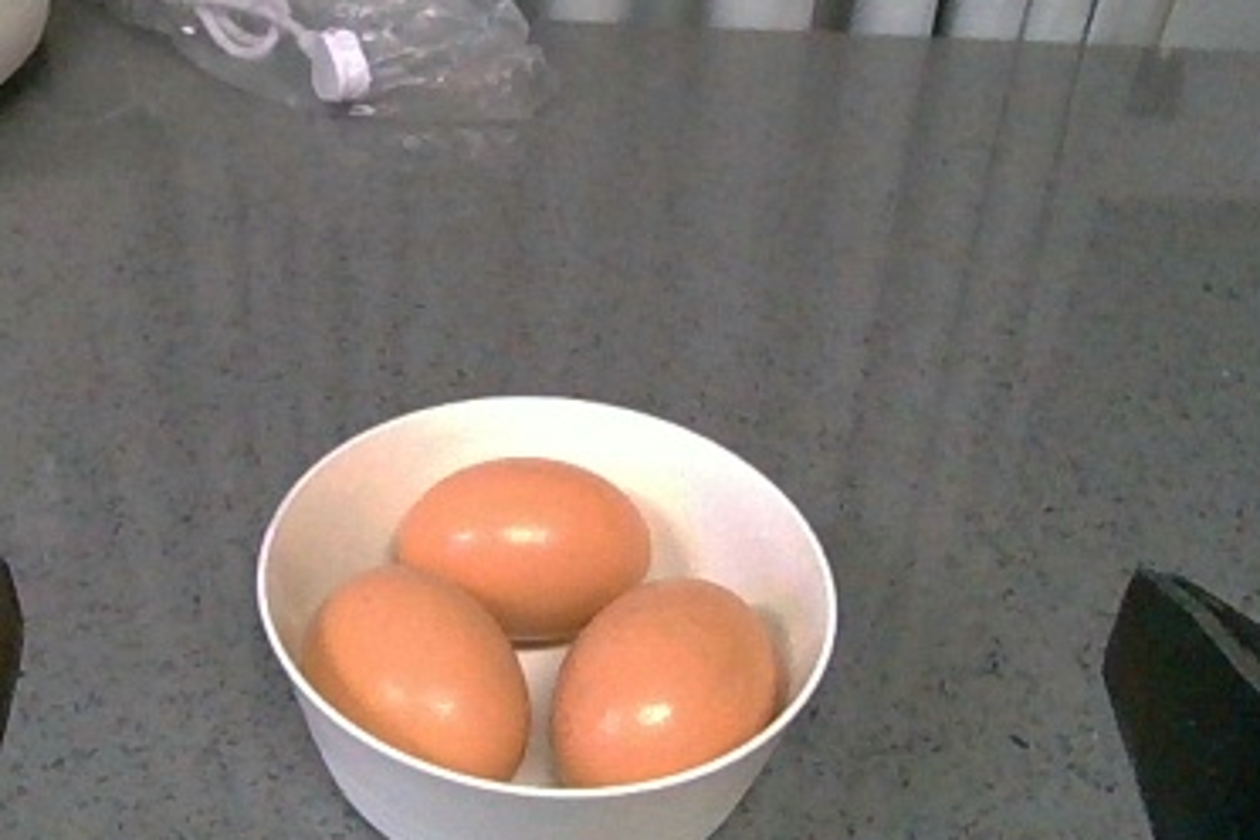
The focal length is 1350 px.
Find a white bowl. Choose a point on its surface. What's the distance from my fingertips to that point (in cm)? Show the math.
Where the fingertips would meet: at (538, 608), depth ~ 10.0 cm
White bowl: at (726, 526), depth ~ 30.9 cm
Ahead = object depth - fingertip depth = 30.9 - 10.0 = 20.9 cm
Right of the fingertips ~ 6.0 cm
Down from the fingertips ~ 2.8 cm
Distance = sqrt(ahead**2 + right**2 + down**2) = sqrt(20.9**2 + 6.0**2 + 2.8**2) = 21.9 cm
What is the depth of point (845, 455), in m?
0.391
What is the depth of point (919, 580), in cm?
34.6
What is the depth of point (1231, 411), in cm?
41.3
